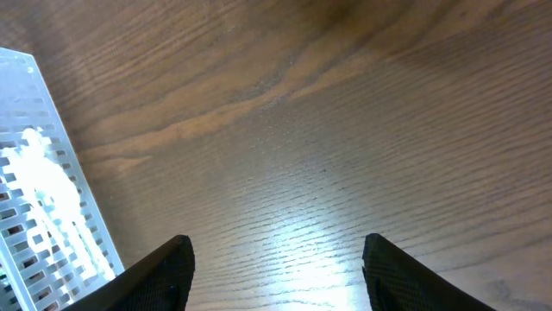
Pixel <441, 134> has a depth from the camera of 0.20 m.
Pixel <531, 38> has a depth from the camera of 0.18 m.
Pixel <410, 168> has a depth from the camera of 0.21 m.
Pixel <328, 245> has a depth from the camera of 0.23 m.
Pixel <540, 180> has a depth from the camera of 0.19 m.
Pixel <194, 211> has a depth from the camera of 0.26 m.
